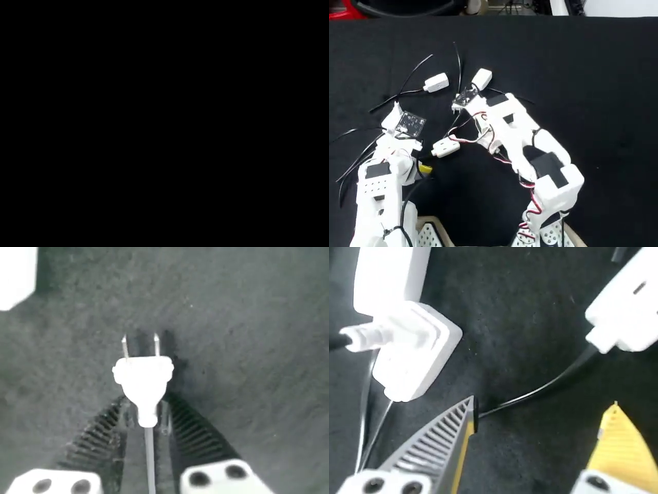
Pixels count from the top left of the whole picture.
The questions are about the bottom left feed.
Seen from the camera, the spot at (x=59, y=301) lies at a depth of 97 mm.
Seen from the camera, the white two-prong plug seen at (x=143, y=375) lies at a depth of 98 mm.
Seen from the camera, the white socket seen at (x=15, y=272) lies at a depth of 85 mm.
Seen from the camera, the spot at (x=308, y=318) lies at a depth of 94 mm.
